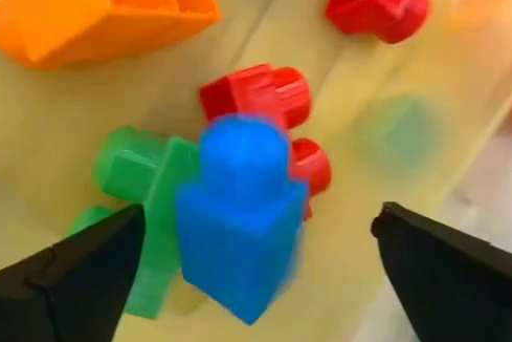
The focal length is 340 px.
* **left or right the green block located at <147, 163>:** left
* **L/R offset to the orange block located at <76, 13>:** 5.1 cm left
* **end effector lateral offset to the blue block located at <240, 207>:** 0.7 cm left
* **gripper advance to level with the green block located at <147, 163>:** 1.1 cm
